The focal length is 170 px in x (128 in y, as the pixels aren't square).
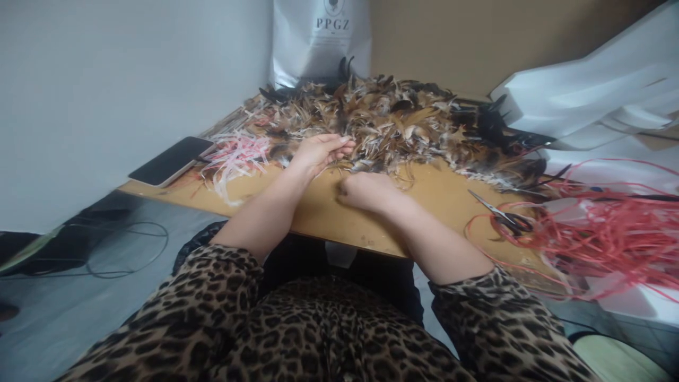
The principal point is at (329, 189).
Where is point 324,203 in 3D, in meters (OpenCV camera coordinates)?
(-0.010, 0.038, 0.333)

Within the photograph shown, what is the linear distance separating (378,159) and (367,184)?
0.166 metres

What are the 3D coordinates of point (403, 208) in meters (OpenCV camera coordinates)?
(0.101, 0.035, 0.226)

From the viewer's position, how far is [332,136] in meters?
0.301

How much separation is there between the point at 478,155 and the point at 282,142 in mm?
444

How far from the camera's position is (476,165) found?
1.248 feet

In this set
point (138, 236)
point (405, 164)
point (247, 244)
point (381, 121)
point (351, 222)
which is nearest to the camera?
point (247, 244)

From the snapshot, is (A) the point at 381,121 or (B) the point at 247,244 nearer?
(B) the point at 247,244

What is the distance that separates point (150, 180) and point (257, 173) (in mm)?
207

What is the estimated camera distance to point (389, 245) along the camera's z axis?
28.9 centimetres

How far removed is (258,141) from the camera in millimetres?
394

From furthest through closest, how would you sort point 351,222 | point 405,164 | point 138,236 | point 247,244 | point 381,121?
point 138,236 > point 405,164 > point 381,121 > point 351,222 > point 247,244

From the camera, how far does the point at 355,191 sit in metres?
0.252

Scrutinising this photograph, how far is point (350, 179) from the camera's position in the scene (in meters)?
0.267

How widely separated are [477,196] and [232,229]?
47.9cm

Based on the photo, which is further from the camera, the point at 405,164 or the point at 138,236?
the point at 138,236

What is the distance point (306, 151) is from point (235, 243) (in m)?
0.205

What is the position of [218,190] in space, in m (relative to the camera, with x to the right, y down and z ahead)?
(-0.218, 0.003, 0.328)

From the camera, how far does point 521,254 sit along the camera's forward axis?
30.0cm

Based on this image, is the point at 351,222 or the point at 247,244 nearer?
the point at 247,244

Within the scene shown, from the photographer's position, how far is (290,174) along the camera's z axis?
0.266 meters

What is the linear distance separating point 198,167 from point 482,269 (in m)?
0.513

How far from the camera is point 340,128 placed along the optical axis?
11.52 inches
